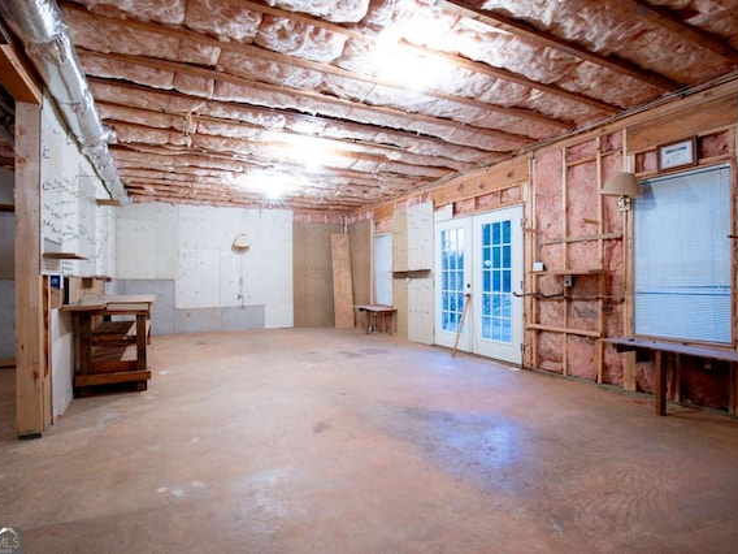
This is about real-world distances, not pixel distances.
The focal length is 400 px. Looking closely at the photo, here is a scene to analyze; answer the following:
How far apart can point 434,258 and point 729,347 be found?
3880 mm

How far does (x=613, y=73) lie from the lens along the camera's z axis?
322 cm

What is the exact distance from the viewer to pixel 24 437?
2.76m

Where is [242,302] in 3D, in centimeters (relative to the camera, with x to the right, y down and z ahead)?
(-277, 55, 857)

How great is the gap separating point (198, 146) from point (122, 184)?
2611mm

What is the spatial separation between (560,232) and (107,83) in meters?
4.70

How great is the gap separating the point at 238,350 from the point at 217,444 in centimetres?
362

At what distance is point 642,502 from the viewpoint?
6.82ft

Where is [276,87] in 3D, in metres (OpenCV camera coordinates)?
(-0.79, -1.61, 3.35)

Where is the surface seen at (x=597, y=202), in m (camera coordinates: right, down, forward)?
(2.40, -0.79, 4.28)

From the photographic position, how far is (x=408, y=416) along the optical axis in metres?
3.30

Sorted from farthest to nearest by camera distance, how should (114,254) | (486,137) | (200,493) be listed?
(114,254) → (486,137) → (200,493)

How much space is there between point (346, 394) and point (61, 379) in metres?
2.50

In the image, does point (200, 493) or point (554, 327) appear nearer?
point (200, 493)

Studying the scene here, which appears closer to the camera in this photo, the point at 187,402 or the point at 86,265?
the point at 187,402

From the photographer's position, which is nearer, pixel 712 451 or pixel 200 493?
pixel 200 493

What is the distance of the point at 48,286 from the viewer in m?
2.98

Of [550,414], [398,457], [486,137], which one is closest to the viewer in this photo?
[398,457]

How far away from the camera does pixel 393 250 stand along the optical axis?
305 inches

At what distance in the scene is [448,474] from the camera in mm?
2353

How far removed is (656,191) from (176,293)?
791 cm

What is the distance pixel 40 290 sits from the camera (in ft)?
9.32

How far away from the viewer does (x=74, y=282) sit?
3852mm
